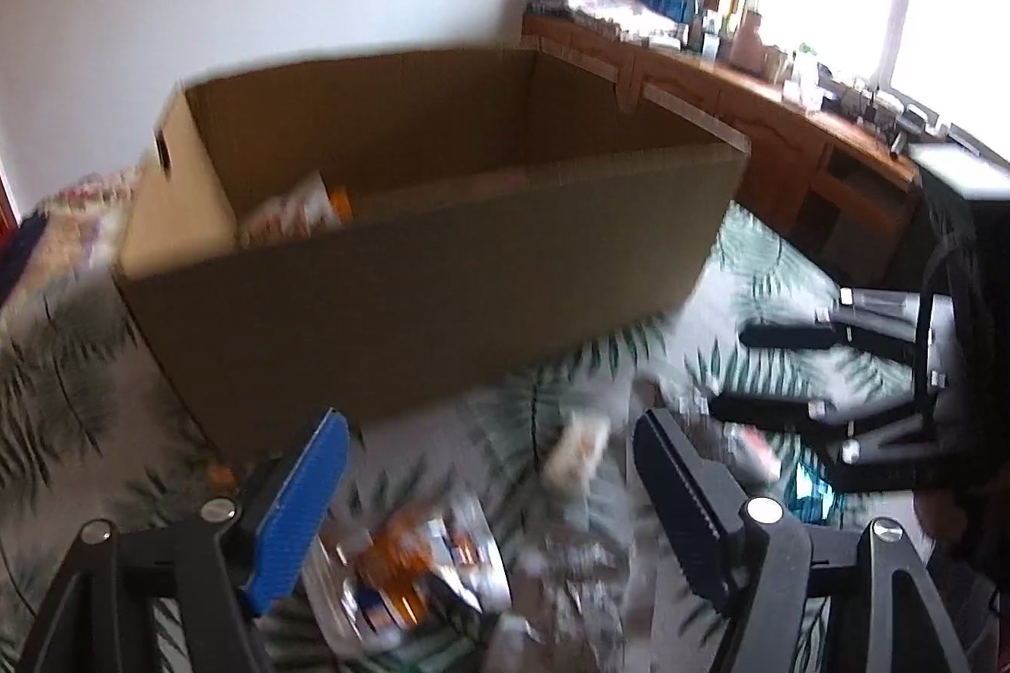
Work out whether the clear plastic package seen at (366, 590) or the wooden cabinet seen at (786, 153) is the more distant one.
The wooden cabinet

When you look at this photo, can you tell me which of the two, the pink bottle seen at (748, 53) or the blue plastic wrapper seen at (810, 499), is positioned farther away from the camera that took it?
The pink bottle

